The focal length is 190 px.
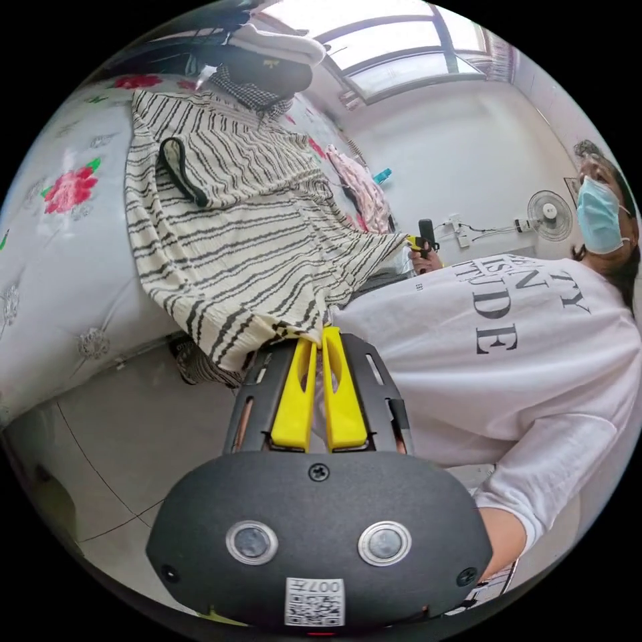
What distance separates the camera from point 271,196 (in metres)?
0.270

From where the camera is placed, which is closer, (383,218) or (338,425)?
(338,425)

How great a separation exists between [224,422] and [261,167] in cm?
93.7

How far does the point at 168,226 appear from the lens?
131 mm

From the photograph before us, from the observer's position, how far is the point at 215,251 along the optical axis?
7.07 inches

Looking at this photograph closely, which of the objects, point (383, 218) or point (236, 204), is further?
point (383, 218)

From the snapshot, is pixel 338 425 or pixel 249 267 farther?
pixel 249 267

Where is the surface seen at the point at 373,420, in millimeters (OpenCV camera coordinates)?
(19, 36, 66)

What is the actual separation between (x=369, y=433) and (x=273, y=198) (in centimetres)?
34.7

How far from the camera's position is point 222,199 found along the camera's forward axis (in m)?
0.185

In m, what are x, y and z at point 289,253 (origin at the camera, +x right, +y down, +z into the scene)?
(-0.052, -0.112, 0.276)

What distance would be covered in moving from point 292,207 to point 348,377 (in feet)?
1.093

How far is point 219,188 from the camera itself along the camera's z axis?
180 mm

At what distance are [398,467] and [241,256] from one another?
0.791 feet

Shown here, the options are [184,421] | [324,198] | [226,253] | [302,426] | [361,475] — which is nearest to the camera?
[361,475]

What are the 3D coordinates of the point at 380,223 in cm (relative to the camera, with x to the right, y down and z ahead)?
(23.1, -41.5, 67.4)

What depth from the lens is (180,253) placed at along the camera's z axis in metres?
0.144

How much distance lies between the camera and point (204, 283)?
0.171m

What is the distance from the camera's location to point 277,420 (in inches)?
2.60

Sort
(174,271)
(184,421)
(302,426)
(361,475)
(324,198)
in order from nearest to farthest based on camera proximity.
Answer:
(361,475) → (302,426) → (174,271) → (324,198) → (184,421)

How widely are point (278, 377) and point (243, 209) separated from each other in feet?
0.786

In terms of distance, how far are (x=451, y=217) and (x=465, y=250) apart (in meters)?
0.231

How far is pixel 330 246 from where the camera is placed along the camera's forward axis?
1.243ft
